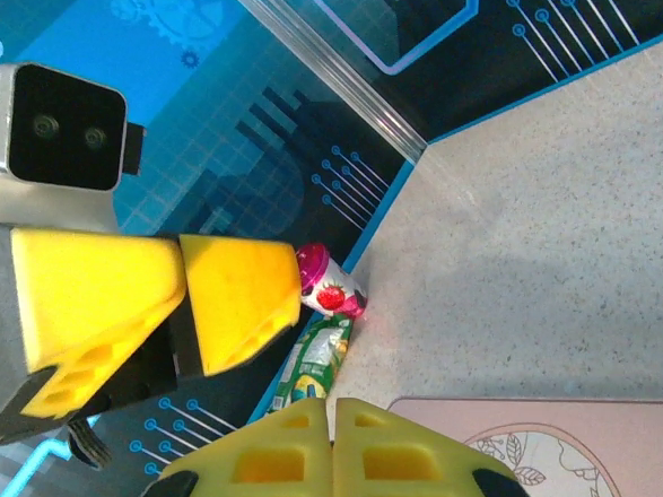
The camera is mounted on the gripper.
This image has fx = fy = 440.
**Question:** Along the viewing direction, how far away is the surface at x=636, y=212 (centimetres)?
**Answer:** About 37.5 cm

**Question:** What distance is the surface at x=72, y=346 from the camera at (centimetres)?
**Answer:** About 9.5 cm

**Question:** does the surface at x=591, y=299 exceed 20 cm in distance from the camera
Answer yes or no.
**Answer:** Yes

**Question:** How far off is the surface at x=89, y=403 from the surface at x=645, y=305 (centimetres)?
**Answer:** About 35.2 cm

**Question:** From the viewpoint of this shot, is the surface at x=89, y=403 under 7 cm away? Answer yes or no.
**Answer:** No

**Question:** Which has the larger distance to the camera, the surface at x=329, y=79 or the surface at x=645, y=305?
**Answer:** The surface at x=329, y=79

